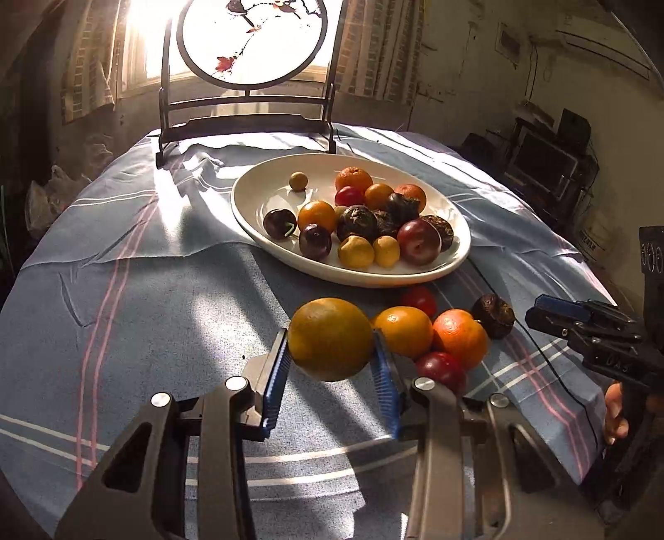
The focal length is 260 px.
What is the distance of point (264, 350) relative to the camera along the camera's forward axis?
152 mm

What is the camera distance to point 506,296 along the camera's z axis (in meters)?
0.221

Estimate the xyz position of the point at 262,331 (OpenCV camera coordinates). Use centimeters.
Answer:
(-4.4, 3.9, 16.2)

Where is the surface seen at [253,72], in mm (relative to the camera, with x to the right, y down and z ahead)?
(-148, -389, 368)

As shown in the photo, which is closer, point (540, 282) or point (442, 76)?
point (540, 282)

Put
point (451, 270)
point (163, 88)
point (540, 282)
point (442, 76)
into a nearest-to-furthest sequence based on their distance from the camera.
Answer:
point (451, 270)
point (540, 282)
point (163, 88)
point (442, 76)

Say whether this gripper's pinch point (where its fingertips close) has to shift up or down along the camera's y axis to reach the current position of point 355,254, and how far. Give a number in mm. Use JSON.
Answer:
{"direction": "up", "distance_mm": 49}

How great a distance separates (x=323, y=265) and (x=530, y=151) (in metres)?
1.747

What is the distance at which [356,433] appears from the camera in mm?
121

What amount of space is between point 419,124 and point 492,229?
3.779 feet

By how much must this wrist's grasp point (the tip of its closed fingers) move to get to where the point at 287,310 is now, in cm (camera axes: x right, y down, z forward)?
(-2.9, -0.9, 4.5)

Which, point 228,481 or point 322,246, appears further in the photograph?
point 322,246

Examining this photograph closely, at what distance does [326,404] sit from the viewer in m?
0.132

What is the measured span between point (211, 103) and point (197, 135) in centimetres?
7.1

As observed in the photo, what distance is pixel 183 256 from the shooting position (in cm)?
19.9

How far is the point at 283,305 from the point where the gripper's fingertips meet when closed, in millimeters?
58

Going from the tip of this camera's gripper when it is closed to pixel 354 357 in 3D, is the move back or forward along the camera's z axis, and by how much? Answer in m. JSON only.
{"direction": "back", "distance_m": 0.032}

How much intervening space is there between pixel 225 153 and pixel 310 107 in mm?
834

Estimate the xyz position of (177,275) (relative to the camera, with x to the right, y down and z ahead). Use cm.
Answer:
(-12.5, 0.2, 18.4)

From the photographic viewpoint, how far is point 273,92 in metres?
0.936

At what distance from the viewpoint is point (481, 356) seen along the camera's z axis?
5.43 inches

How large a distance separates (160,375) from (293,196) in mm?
233

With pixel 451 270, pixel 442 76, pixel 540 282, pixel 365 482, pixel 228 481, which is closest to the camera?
pixel 228 481

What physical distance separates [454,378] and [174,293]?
20.0 centimetres

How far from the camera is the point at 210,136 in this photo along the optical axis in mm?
463

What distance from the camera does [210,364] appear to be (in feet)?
0.452

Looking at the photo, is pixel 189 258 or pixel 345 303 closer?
pixel 345 303
